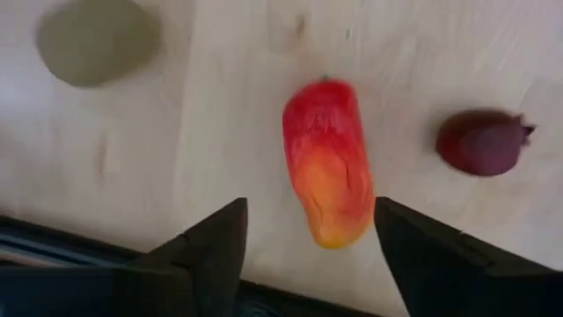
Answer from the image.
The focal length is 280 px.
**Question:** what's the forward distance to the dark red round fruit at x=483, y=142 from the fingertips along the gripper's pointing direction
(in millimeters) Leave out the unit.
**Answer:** 66

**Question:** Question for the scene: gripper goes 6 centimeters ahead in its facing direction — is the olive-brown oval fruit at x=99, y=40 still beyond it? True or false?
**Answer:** True.

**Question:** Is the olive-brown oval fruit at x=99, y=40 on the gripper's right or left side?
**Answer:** left

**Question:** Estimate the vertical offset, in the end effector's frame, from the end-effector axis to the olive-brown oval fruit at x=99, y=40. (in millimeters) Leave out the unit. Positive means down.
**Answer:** -63

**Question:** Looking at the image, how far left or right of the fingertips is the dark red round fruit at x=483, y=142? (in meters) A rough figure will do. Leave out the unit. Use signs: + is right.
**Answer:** 0.11

